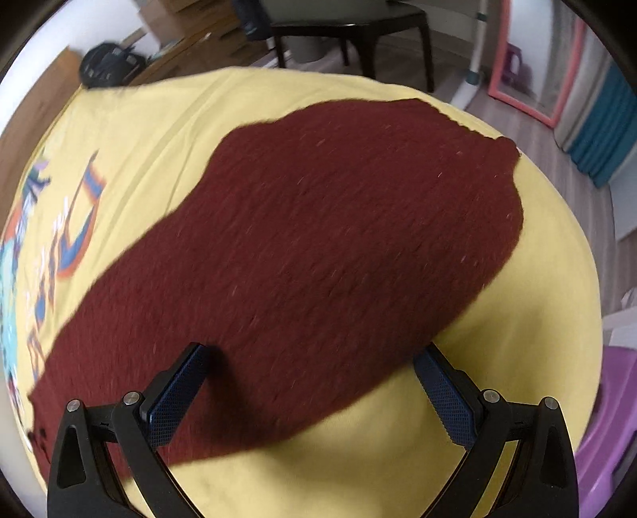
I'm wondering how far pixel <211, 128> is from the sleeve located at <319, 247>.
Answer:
Somewhere around 15.3 centimetres.
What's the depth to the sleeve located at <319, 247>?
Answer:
Approximately 11.5 centimetres.
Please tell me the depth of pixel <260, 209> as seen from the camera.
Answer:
Approximately 12.7 centimetres.
